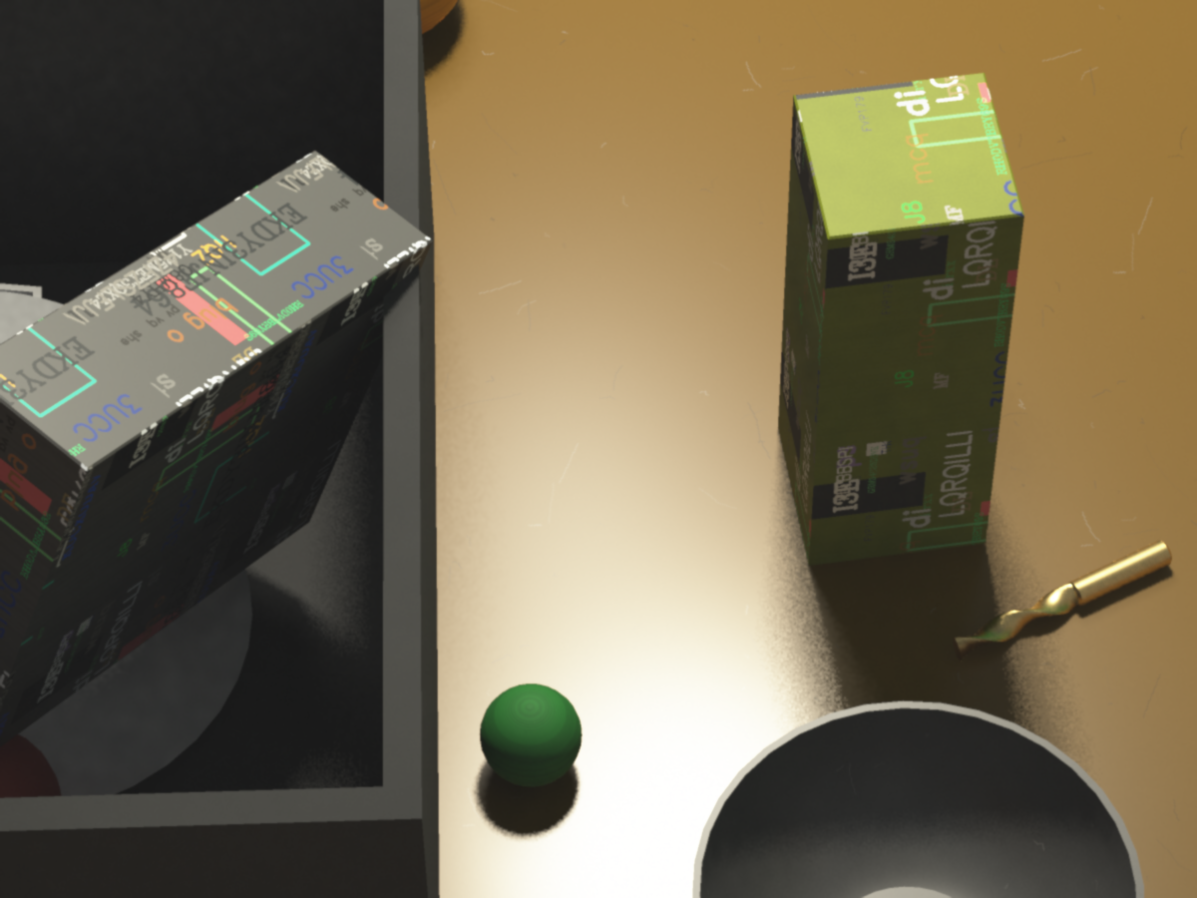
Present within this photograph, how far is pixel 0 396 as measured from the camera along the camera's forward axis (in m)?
1.375

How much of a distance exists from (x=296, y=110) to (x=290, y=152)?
0.086 ft

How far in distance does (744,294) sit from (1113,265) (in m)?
0.159

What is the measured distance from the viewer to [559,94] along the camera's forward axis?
1.797m

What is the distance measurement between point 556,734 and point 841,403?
168mm

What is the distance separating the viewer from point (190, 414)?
55.70 inches

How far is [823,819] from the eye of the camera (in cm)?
154.8

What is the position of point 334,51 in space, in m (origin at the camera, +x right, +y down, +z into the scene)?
(-0.106, -0.160, 1.635)

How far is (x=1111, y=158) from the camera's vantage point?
1.773 metres

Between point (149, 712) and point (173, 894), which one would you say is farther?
point (149, 712)

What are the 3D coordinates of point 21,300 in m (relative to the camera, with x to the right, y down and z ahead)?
(-0.225, -0.058, 1.584)

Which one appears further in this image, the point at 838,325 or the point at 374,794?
the point at 838,325

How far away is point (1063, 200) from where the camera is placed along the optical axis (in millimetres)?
1758

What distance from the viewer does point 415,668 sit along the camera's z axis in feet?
4.625

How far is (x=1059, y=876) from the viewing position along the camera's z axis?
5.022ft

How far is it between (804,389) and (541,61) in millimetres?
286

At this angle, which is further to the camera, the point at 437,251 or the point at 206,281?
the point at 437,251
